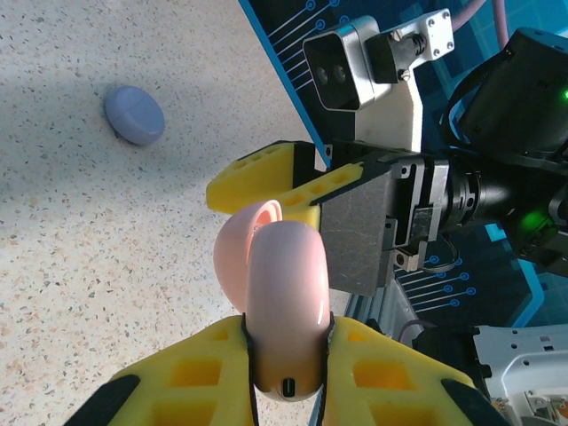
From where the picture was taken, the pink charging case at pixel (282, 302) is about 7.8 cm away.
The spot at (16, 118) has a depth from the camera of 21.6 cm.
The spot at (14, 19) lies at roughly 24.0 cm from the camera.
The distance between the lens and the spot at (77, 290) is 21.0 cm.
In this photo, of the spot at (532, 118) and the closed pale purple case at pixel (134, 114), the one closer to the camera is the spot at (532, 118).
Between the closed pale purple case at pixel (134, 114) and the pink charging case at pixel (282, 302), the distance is 24.8 cm.
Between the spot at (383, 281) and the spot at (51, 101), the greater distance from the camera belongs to the spot at (51, 101).
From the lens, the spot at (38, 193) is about 21.1 cm away.
